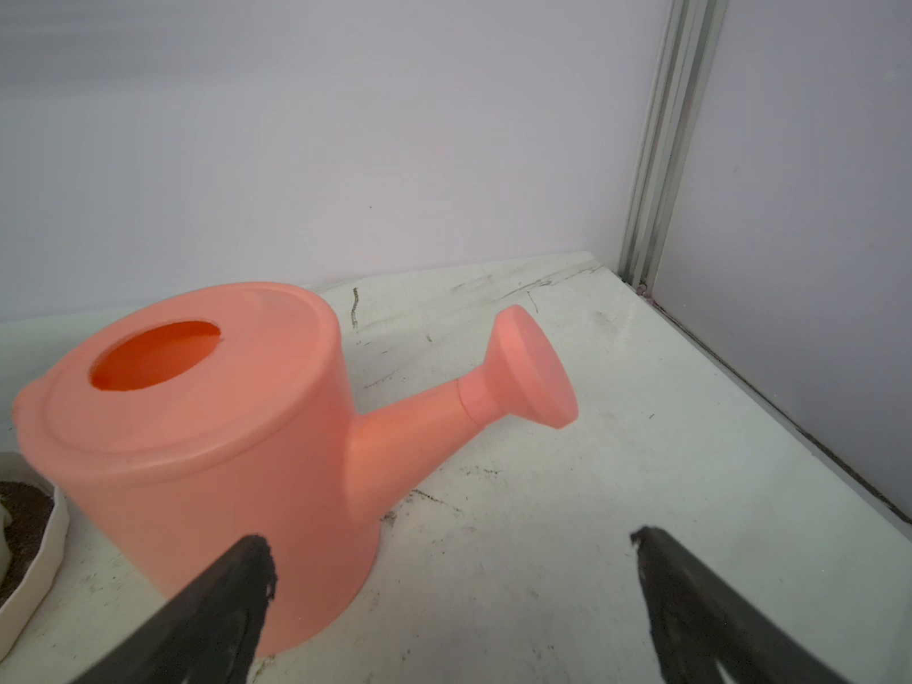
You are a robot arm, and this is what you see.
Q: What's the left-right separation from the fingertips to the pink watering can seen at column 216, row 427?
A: 0.061 meters left
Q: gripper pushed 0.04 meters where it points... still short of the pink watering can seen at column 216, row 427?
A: No
